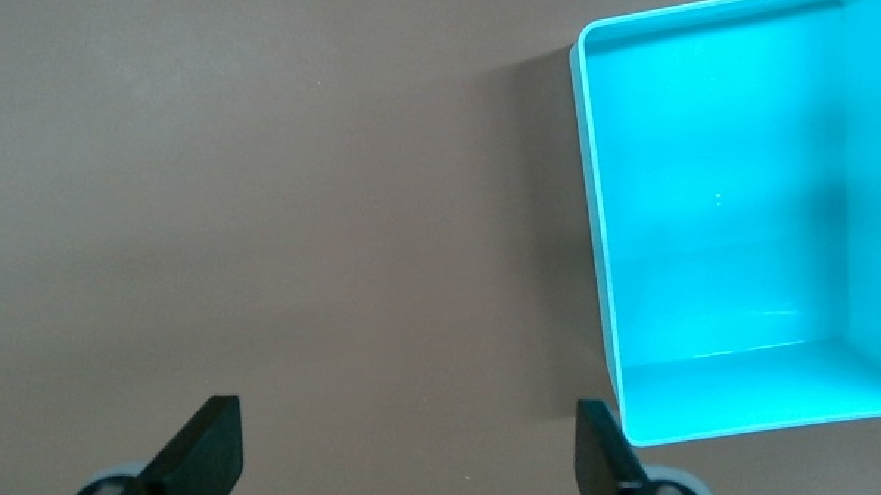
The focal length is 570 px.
1. In the gripper frame, what's the up/down move from the current aim to the teal bin at (750, 121) in cm?
9.4 cm up
2. How far should the hand move laterally to line up with the teal bin at (750, 121) in cm?
26.6 cm to the right
3. How far forward of the tool tip is the teal bin at (750, 121), along the tool axis in cm?
around 32.5 cm
